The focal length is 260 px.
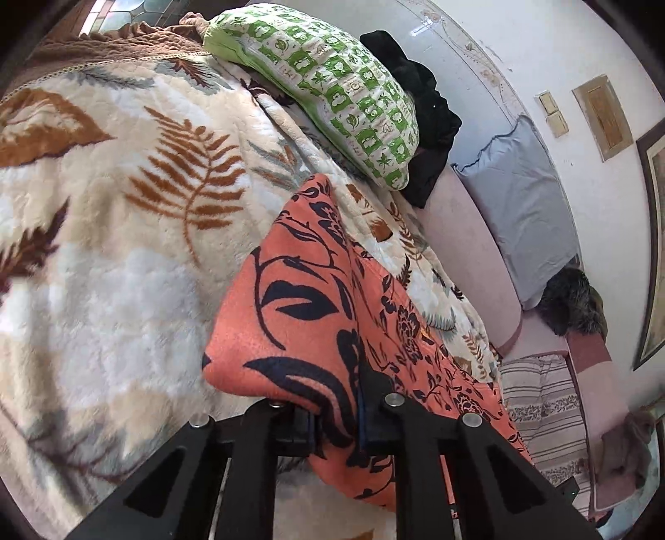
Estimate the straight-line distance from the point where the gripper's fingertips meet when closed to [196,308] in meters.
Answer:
0.083

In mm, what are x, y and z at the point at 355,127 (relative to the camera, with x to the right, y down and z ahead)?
(42, -268, 370)

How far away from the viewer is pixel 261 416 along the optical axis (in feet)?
0.229

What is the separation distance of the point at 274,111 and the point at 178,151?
20.7 centimetres

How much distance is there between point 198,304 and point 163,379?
0.166 ft

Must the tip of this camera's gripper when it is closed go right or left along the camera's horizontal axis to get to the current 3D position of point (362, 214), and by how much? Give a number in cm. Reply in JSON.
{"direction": "right", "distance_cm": 5.2}

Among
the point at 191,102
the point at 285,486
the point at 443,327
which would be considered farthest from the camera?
the point at 443,327

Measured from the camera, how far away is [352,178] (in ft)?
1.438

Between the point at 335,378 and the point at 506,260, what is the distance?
0.872 m

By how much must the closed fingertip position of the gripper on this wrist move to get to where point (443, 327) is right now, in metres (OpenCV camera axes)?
(0.236, 0.051, 0.365)

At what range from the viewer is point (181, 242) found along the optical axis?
0.474 feet

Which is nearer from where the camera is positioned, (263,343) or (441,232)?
(263,343)

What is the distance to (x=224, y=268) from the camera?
0.552 feet

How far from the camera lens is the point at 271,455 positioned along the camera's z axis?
5.8 centimetres

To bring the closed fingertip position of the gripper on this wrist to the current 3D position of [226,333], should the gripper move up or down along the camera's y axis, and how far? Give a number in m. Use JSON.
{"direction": "up", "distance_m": 0.019}

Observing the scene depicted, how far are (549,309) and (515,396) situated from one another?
421mm

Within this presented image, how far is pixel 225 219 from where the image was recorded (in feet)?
0.618

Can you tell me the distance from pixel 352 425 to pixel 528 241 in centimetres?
90.9

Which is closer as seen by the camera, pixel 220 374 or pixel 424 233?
pixel 220 374

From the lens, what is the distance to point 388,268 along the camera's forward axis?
1.298ft

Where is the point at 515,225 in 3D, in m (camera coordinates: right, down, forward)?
(0.593, -0.195, 0.650)

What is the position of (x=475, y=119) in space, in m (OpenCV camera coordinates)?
(0.475, -0.549, 0.609)

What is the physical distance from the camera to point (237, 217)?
19.8cm

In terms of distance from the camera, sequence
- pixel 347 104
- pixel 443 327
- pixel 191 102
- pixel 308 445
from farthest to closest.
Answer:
pixel 443 327, pixel 347 104, pixel 191 102, pixel 308 445

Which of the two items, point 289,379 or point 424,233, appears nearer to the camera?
point 289,379

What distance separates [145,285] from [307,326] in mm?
100

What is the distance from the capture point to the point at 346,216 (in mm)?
360
